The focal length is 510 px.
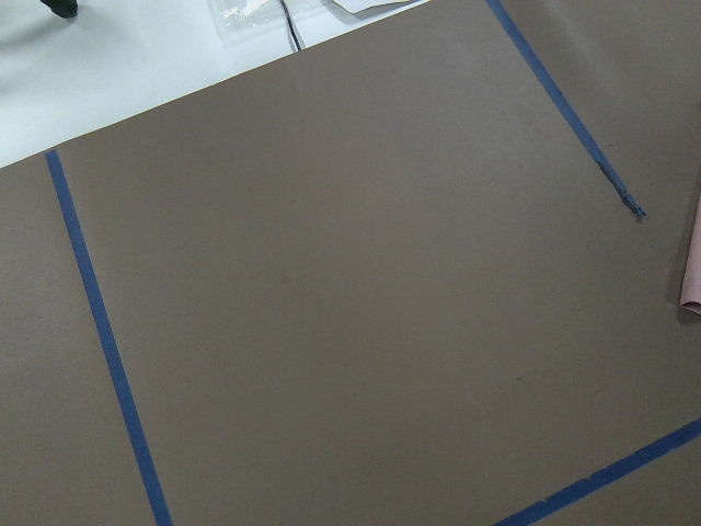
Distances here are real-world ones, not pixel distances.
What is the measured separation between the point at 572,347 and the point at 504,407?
2.61 inches

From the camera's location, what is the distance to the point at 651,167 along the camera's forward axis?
406 millimetres

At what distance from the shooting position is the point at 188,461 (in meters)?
0.352

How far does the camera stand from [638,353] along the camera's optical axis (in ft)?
1.195

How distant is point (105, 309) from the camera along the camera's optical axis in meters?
0.385

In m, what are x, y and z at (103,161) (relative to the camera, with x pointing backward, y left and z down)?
(-0.421, 0.205, -0.086)

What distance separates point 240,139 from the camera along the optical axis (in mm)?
423

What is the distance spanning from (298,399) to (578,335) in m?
0.207

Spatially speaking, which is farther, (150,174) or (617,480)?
(150,174)

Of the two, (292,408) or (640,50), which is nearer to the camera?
(292,408)

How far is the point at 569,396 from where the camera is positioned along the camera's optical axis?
0.357 m

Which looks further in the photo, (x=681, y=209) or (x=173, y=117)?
(x=173, y=117)

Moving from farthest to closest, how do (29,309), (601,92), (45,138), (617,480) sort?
1. (45,138)
2. (601,92)
3. (29,309)
4. (617,480)

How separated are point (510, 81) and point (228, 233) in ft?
0.879

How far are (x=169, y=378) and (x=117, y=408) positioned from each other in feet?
0.134

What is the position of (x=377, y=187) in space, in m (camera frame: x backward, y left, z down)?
(-0.407, -0.021, -0.062)

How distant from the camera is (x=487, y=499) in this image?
0.340 m

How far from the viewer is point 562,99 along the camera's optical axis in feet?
1.395

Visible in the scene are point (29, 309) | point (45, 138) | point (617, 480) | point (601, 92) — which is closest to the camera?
point (617, 480)

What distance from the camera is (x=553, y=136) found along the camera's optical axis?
41.6 centimetres

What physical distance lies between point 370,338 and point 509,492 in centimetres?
13.9

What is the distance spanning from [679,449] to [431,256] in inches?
8.43

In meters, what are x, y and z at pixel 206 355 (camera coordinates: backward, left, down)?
(-0.372, 0.106, 0.065)
